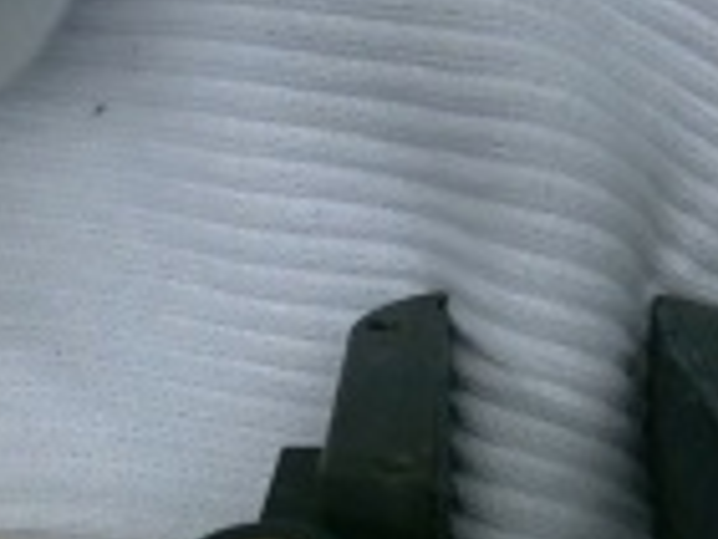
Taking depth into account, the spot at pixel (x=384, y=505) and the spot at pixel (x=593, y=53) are 4.4 cm apart.
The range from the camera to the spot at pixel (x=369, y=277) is 9.6 cm.
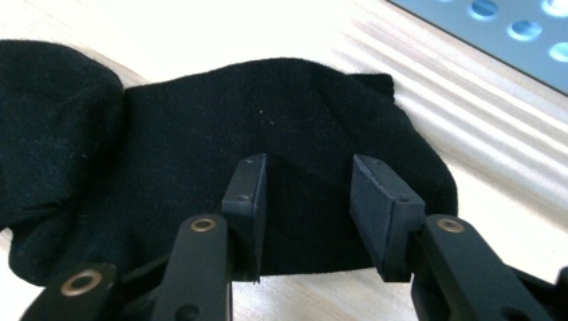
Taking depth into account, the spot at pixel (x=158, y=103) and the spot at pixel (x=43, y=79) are 3.6 cm apart.
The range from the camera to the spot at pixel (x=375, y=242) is 7.9 cm.
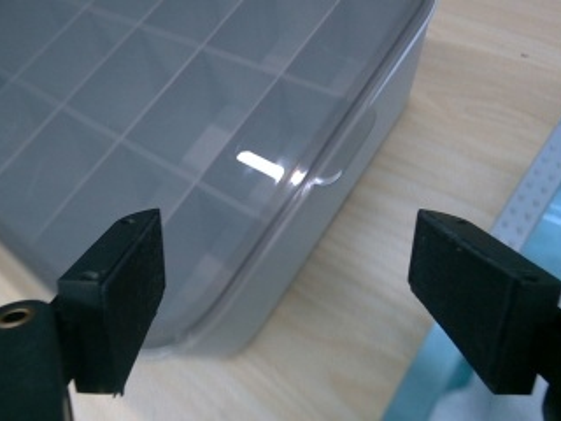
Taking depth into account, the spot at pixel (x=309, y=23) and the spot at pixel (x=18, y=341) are 21.6 cm apart.
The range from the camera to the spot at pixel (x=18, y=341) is 5.5 cm.
